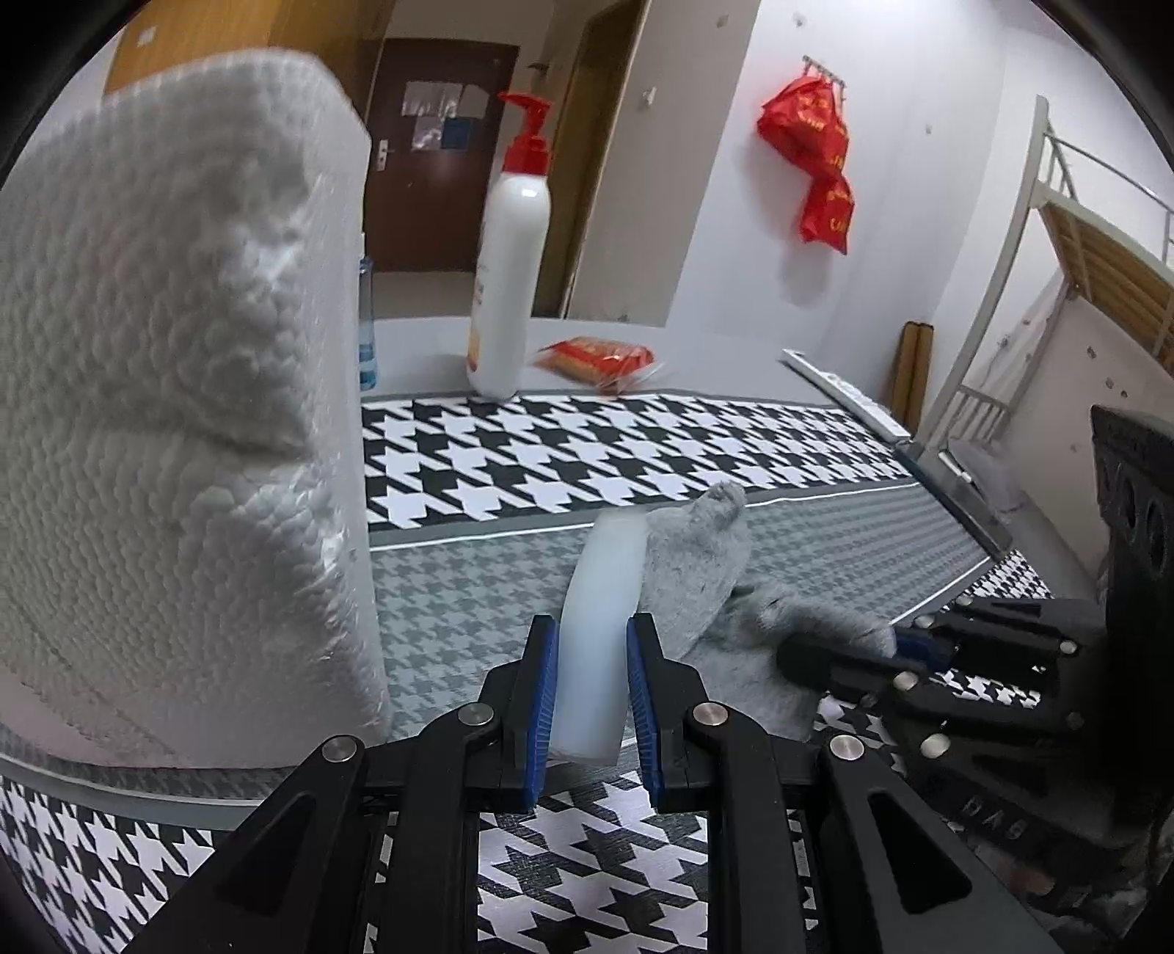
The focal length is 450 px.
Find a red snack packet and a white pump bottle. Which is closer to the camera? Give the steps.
Red snack packet: at (599, 360), depth ≈ 32.1 cm
White pump bottle: at (509, 279), depth ≈ 23.2 cm
Comparison: 23.2 < 32.1
Closer to the camera: white pump bottle
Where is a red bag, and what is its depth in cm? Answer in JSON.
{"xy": [815, 153], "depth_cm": 89.7}
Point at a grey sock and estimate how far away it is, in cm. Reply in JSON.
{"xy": [698, 565], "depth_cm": 19.3}
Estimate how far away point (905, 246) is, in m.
1.337
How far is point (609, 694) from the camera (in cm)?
11.1
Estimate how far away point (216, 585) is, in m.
0.052
